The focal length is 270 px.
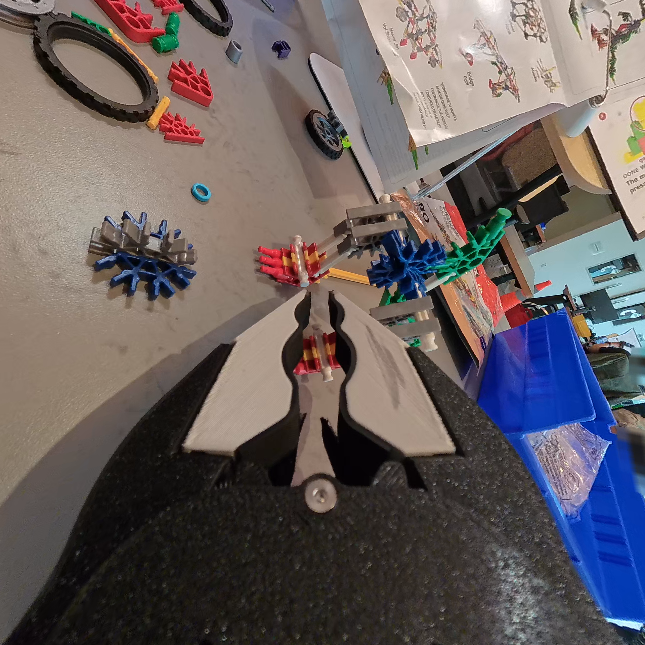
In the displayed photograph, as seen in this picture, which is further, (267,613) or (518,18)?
(518,18)

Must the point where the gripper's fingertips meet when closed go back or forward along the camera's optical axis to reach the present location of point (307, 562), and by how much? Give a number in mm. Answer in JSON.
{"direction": "back", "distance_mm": 109}

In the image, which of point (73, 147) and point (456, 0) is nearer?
point (73, 147)

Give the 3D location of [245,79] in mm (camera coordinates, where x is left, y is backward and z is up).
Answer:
(59, -207, 186)

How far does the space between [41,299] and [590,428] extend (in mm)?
665

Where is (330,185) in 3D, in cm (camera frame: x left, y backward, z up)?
(-0.7, -24.7, 12.5)

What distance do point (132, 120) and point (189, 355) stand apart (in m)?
0.118

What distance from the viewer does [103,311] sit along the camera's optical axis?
0.102 m

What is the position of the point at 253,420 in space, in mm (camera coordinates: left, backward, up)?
(18, -70, -25)

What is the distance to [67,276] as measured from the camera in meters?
0.098

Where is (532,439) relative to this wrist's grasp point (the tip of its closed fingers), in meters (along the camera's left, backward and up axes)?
(-0.217, -0.127, -0.135)

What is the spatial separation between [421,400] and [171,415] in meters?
0.067

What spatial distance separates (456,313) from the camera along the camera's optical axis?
31.2 cm

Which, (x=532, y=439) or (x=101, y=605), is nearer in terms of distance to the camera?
(x=101, y=605)

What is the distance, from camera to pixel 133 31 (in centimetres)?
14.3

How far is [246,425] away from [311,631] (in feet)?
0.130

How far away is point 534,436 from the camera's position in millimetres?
279

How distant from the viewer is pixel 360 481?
0.514 feet

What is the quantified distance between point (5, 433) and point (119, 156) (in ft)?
0.385

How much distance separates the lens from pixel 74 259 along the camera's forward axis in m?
0.101

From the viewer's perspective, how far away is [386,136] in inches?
9.65

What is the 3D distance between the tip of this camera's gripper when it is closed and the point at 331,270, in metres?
0.054

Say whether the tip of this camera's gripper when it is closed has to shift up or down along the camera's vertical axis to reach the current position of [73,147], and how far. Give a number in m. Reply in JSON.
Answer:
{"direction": "up", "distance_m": 0.057}

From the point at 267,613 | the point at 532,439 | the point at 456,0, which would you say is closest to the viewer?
the point at 267,613

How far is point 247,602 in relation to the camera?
0.129 feet

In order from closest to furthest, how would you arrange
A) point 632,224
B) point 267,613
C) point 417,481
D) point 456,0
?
point 267,613 < point 417,481 < point 456,0 < point 632,224
